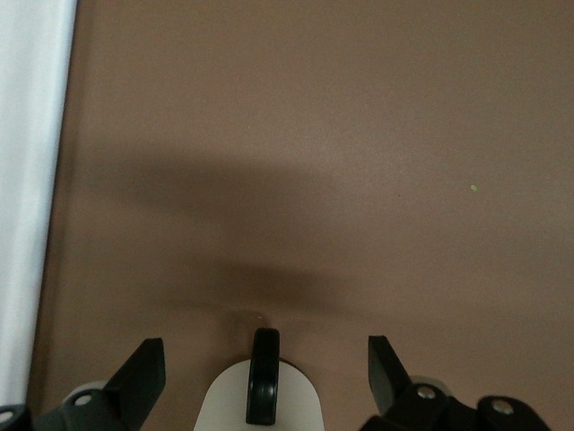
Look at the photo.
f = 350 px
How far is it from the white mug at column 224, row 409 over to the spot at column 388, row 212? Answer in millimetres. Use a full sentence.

The straight-line distance between the white mug at column 224, row 409 and the spot at column 388, row 212 is 172 mm.

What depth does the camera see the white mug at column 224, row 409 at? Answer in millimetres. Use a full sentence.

In camera coordinates, the white mug at column 224, row 409 has a depth of 225 mm.

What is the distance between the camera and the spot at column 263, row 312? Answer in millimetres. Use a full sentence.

From the look of it, the spot at column 263, row 312 is 257 mm from the camera.

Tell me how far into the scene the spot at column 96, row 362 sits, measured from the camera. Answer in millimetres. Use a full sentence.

From the viewpoint of this photo, the spot at column 96, row 362 is 263 mm away.

